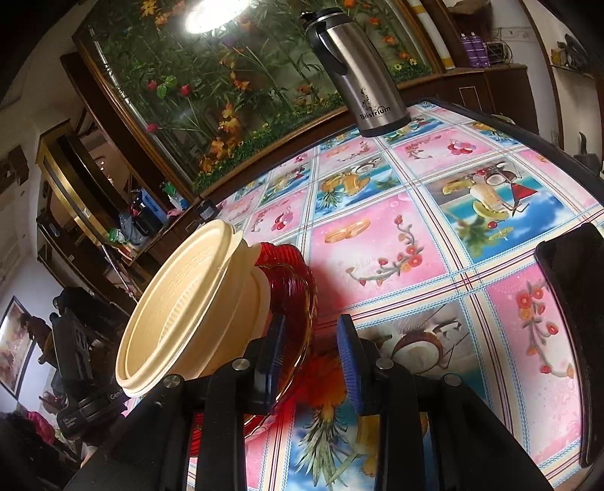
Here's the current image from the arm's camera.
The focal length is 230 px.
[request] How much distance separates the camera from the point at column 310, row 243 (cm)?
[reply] 27.2 centimeters.
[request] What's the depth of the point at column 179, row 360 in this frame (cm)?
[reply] 8.7 centimeters.
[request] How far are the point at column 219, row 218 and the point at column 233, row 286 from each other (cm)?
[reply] 55.1 centimeters.
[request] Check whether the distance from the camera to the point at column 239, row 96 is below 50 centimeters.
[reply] No.
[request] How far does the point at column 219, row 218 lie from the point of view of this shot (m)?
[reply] 0.608 meters.
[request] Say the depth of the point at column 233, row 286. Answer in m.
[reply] 0.115 meters.
